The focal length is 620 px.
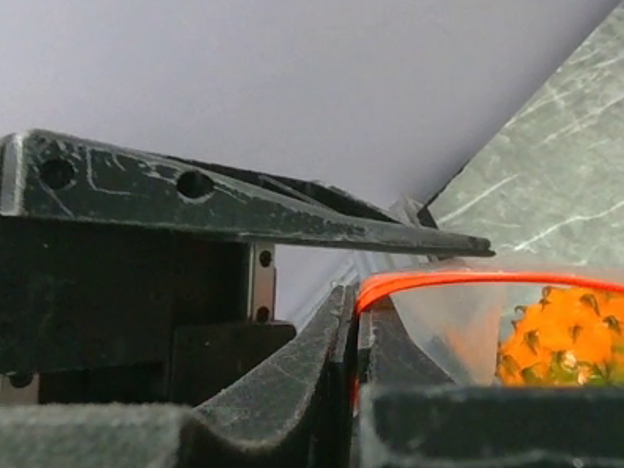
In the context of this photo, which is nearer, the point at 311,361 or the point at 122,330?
the point at 311,361

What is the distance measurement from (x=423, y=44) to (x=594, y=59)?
164 millimetres

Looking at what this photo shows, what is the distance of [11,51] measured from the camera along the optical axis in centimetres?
53.3

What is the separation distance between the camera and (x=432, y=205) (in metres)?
0.671

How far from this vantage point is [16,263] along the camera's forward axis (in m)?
0.161

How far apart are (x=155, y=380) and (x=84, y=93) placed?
435mm

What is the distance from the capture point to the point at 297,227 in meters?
0.166

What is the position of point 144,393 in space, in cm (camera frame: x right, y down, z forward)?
(-5.0, 4.8, 19.6)

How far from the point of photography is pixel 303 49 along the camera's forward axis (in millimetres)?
577

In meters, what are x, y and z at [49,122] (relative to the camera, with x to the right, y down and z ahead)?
(-0.230, -0.099, 0.576)

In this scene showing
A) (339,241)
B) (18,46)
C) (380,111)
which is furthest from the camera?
(380,111)

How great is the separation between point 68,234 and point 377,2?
45.9cm

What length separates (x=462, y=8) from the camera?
575mm

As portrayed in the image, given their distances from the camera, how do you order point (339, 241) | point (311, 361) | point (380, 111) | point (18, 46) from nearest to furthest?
1. point (311, 361)
2. point (339, 241)
3. point (18, 46)
4. point (380, 111)

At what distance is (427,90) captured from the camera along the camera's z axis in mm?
625

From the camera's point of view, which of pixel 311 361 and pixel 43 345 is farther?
pixel 43 345

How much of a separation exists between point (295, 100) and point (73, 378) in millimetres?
461

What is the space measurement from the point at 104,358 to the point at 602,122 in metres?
0.485

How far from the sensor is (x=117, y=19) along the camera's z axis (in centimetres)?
53.1

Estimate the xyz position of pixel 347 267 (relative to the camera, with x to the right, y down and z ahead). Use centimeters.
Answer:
(4.4, 4.0, 75.2)

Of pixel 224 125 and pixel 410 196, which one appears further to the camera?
pixel 410 196

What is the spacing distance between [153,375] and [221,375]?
0.070 feet

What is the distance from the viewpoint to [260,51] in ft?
1.875
